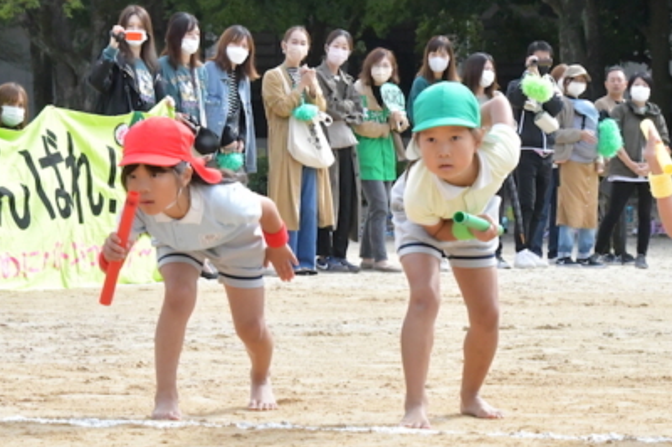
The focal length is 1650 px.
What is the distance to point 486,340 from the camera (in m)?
6.55

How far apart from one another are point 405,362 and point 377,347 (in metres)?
2.97

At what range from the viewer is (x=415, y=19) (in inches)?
1193

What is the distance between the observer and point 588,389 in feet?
24.3

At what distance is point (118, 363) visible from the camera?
847cm

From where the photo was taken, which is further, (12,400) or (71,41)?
(71,41)

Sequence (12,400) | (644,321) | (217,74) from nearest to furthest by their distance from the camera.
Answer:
(12,400) < (644,321) < (217,74)

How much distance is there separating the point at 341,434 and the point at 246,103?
7350 mm

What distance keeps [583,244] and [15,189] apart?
18.8ft

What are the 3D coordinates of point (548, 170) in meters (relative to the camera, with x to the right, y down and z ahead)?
(2.00, -0.50, 15.43)

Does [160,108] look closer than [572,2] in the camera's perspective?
Yes

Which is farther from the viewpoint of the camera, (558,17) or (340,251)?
(558,17)

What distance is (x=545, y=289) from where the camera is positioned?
42.4ft

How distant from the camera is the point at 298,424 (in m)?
6.27

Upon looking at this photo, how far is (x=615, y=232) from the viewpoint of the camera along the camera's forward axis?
16513 millimetres

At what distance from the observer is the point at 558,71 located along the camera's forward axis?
53.2 feet

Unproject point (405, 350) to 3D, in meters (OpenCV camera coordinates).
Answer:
(0.27, 0.48, 6.28)

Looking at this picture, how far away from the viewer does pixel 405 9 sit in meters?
29.3

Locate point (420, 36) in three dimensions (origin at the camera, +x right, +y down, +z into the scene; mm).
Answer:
(1552, -3429, 30094)

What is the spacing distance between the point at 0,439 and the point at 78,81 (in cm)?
2496

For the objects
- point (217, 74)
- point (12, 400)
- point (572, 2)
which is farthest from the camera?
point (572, 2)

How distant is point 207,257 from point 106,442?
1175mm

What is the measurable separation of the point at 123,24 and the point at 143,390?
5.15m
